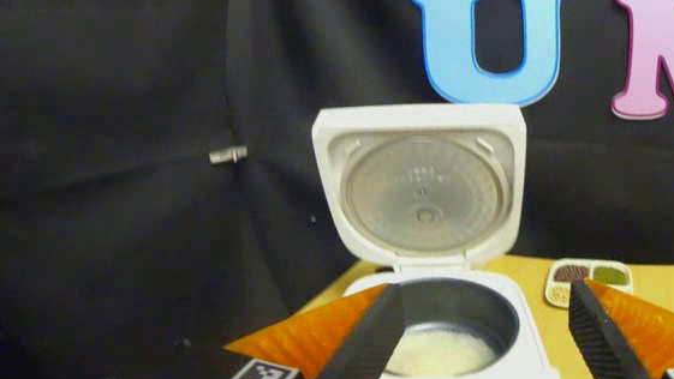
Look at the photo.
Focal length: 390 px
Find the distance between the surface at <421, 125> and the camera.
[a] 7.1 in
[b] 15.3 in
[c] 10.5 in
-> b
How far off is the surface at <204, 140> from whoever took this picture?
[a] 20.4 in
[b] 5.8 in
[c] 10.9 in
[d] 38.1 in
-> d
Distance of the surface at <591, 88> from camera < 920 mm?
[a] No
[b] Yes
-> b
